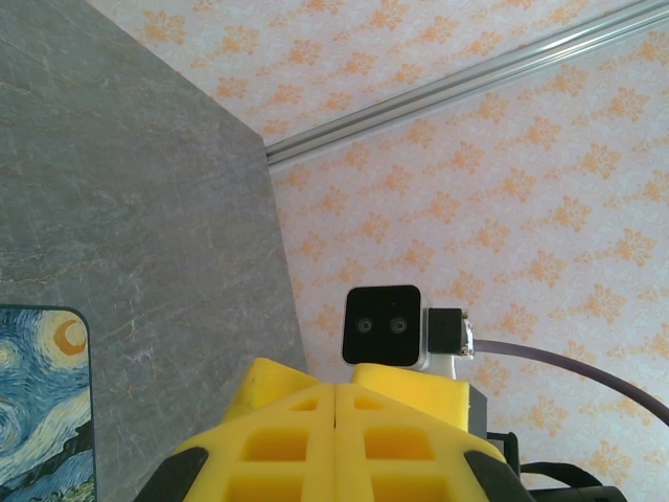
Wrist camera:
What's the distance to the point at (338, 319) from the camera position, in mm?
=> Estimated at 742 millimetres.
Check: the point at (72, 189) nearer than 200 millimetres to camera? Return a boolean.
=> False
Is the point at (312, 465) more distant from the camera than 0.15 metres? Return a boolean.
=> False
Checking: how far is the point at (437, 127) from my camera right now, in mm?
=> The point at (437, 127) sits about 728 millimetres away.
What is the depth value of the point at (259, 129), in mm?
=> Its depth is about 747 millimetres.
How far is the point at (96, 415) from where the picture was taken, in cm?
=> It's about 31.4 centimetres away.
